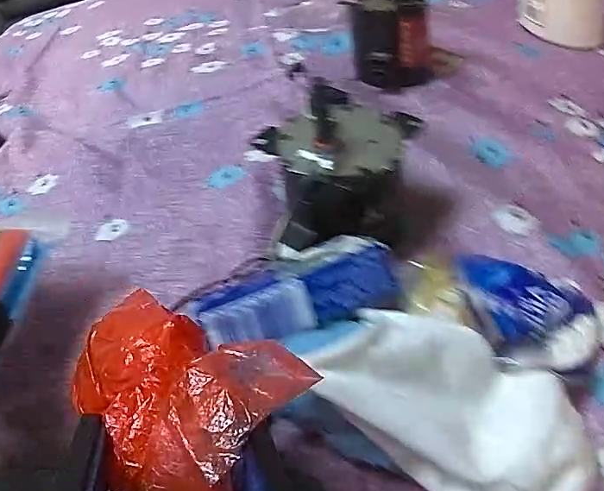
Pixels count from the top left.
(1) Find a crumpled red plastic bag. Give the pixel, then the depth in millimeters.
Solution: (175, 403), 111 mm
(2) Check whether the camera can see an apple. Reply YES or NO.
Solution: NO
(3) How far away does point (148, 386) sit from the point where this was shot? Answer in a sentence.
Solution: The depth of point (148, 386) is 115 mm.
